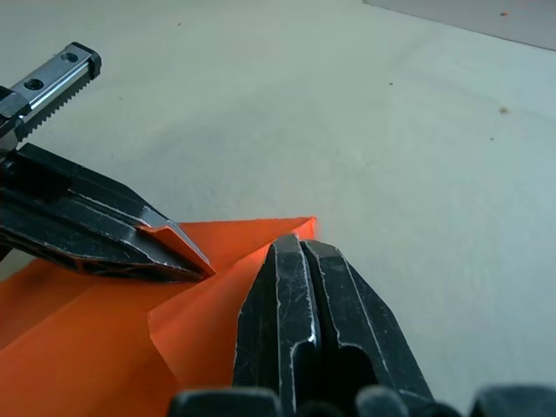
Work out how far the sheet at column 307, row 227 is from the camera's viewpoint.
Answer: 12.0 cm
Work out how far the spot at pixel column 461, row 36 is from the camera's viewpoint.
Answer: 21.2 cm
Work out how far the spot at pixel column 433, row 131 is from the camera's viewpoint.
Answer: 15.9 cm
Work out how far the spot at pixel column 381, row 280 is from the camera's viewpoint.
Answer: 11.3 cm
